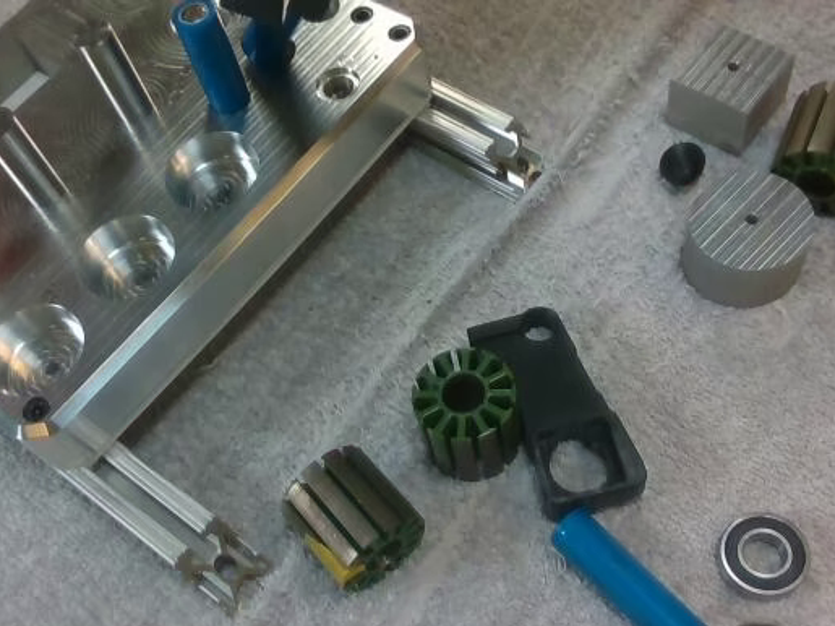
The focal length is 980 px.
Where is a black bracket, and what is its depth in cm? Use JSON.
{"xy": [563, 404], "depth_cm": 39.4}
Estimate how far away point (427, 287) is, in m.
0.445
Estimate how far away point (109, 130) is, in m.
0.436
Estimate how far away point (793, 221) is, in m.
0.400
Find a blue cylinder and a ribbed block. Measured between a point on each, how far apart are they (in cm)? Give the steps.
Blue cylinder: pixel (667, 623), depth: about 35.1 cm
Ribbed block: pixel (732, 88), depth: about 43.3 cm
Difference across the image: about 22.1 cm
Depth difference = 43.3 - 35.1 = 8.2 cm
Total distance = sqrt(difference across the image^2 + depth difference^2) = sqrt(22.1^2 + 8.2^2) = 23.6 cm
